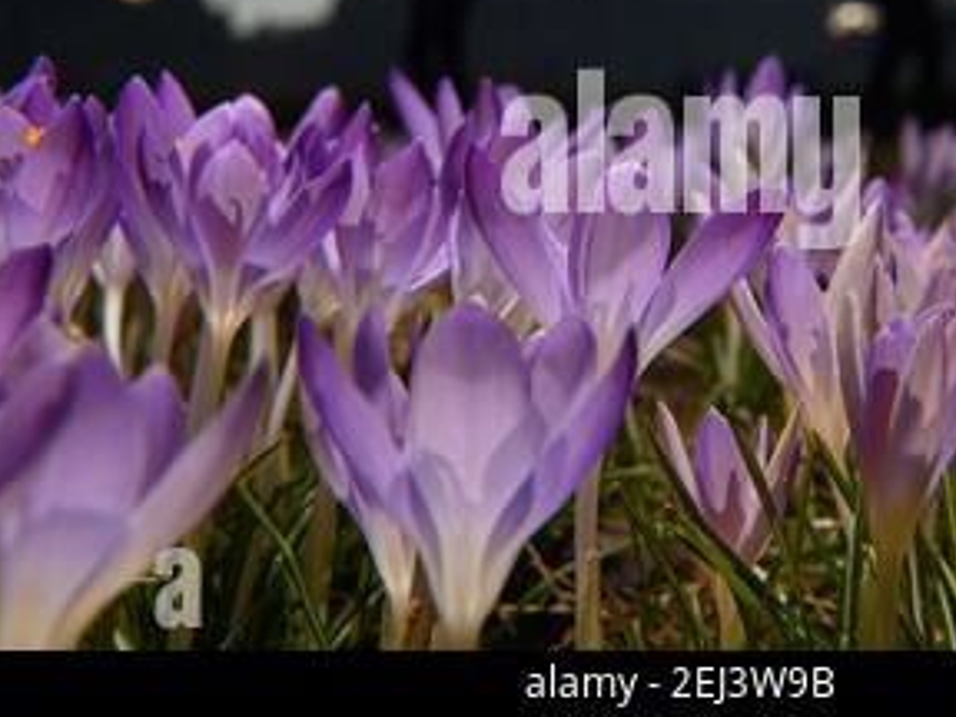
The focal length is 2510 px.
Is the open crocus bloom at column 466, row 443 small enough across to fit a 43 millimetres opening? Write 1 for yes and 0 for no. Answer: 0
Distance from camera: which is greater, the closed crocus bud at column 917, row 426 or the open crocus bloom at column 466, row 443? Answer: the closed crocus bud
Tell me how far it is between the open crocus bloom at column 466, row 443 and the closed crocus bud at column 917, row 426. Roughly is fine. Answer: 0.11 metres
